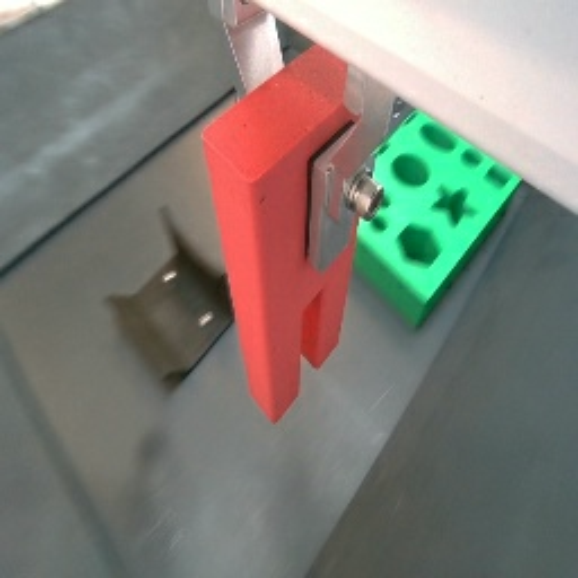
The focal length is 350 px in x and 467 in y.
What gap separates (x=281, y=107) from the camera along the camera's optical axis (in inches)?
4.27

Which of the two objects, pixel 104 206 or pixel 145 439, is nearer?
pixel 145 439

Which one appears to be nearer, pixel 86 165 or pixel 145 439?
pixel 145 439

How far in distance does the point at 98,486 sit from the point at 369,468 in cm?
28.6

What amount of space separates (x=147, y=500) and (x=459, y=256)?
40.6cm

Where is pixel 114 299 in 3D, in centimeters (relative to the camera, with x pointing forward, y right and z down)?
(43.1, -20.7, 1.0)

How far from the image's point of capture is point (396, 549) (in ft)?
0.92

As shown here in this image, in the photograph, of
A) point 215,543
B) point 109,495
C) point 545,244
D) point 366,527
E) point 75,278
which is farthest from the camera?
point 75,278

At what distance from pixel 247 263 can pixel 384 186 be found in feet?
1.30

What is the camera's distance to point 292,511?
1.157ft

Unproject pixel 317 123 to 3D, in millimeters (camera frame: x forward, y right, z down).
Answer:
(105, 10, -37)

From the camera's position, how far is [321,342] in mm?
203

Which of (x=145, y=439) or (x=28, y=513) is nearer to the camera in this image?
(x=28, y=513)

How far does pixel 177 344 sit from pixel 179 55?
1.348 ft

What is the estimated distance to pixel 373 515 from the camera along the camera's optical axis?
0.32m

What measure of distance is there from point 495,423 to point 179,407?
0.32 meters

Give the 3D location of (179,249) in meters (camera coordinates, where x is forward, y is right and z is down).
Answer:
(0.466, -0.136, -0.039)

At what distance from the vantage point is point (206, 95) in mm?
642

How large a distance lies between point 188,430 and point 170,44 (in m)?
0.50

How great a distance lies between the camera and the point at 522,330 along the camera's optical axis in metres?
0.35

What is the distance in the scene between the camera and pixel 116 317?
461 millimetres

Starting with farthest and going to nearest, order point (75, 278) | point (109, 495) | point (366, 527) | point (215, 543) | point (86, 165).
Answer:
point (86, 165) > point (75, 278) > point (109, 495) > point (215, 543) > point (366, 527)

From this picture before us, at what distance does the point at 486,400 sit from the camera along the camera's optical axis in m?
0.32
